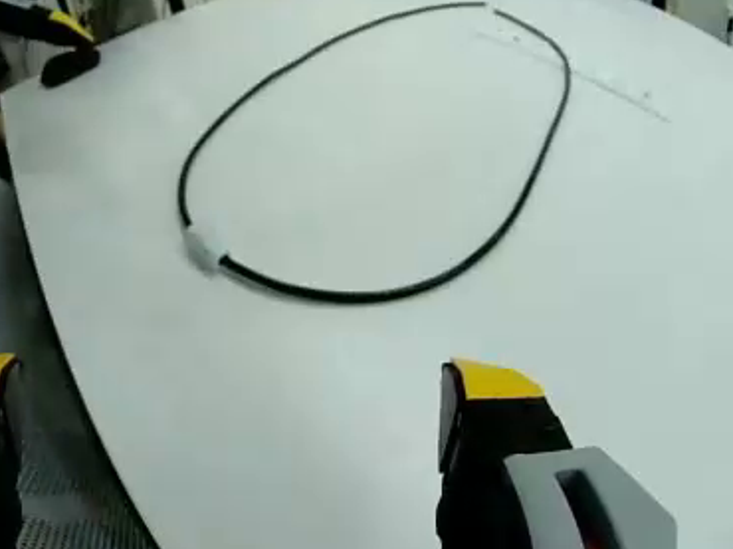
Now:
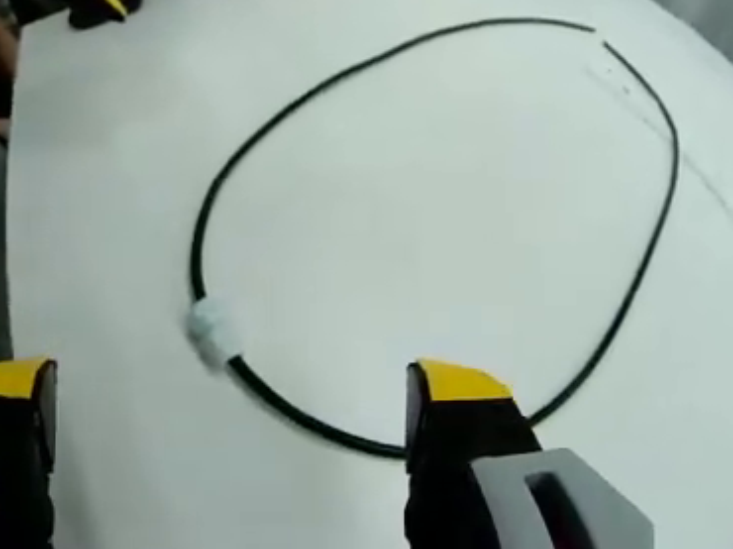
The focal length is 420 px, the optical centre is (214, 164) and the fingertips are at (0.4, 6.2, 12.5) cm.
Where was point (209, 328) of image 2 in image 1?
[199, 239]
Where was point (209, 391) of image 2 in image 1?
[209, 291]
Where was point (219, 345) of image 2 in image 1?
[210, 249]
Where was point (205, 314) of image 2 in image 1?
[194, 231]
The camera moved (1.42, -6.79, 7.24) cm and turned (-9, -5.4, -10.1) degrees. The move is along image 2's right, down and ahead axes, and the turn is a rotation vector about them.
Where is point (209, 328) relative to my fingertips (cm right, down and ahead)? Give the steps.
In image 1: (199, 239)
Lens distortion: small
Without the rotation = (199, 239) rotated by (9, 5.4, 10.1) degrees = (231, 172)
Parallax in y = 172 - 328 = -156 px
Pixels from centre = 172 - 164 = 8 px
Depth = (focal length * move down - pixels from centre * move ahead) / parallax = (420 * (-6.79) - 8 * 7.24) / (-156) = (-2851.8 - 57.92) / (-156) = -2909.72 / (-156) = 18.7 cm
Right of the camera ≈ -0.3 cm
Down from the camera ≈ 7.7 cm
Offset = (right, down, depth) - fingertips = (-0.3, 7.7, 18.7) - (0.4, 6.2, 12.5) = (-0.7, 1.5, 6.2) cm
Between the fingers? no
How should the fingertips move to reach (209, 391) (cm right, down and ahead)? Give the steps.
In image 1: (209, 291)
Lens distortion: too large to triangulate
Depth ≈ 17.9 cm
Right of the camera ≈ -0.3 cm
Down from the camera ≈ 10.8 cm
Offset = (right, down, depth) - fingertips = (-0.3, 10.8, 17.9) - (0.4, 6.2, 12.5) = (-0.7, 4.6, 5.4) cm
Between the fingers? no
